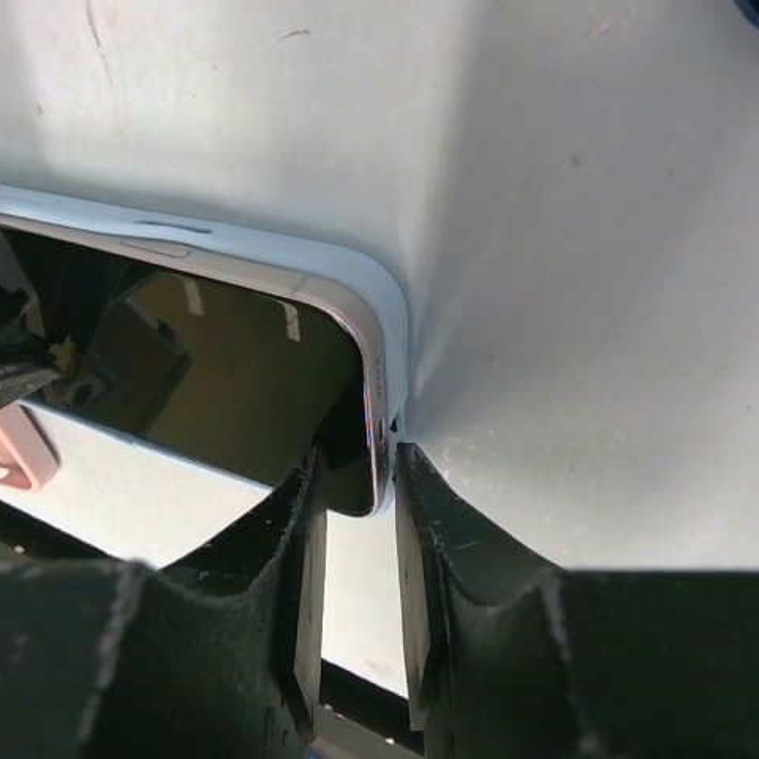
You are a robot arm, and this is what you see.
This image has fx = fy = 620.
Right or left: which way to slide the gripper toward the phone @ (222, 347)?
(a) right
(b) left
(b) left
